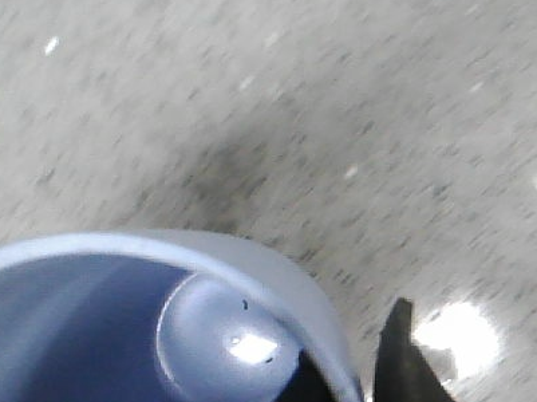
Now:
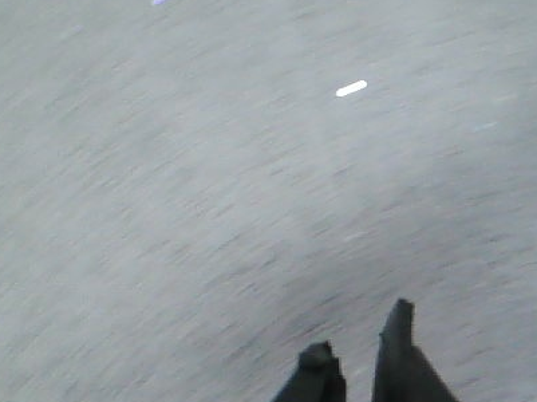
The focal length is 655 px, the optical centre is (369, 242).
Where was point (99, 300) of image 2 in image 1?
out of view
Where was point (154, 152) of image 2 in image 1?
out of view
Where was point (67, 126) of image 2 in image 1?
out of view
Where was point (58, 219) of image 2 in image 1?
out of view
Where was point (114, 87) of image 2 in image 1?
out of view
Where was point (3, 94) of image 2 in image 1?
out of view
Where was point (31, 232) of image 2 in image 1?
out of view
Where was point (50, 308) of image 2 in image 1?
out of view
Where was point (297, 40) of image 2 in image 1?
out of view
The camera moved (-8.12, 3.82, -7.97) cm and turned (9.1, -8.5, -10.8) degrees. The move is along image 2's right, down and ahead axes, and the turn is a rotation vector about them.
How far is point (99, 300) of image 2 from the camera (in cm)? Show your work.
Match in image 1: out of view, so can't triangulate
Depth ≈ 33.6 cm
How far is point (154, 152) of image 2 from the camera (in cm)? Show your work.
Match in image 1: out of view, so can't triangulate
Depth ≈ 35.1 cm
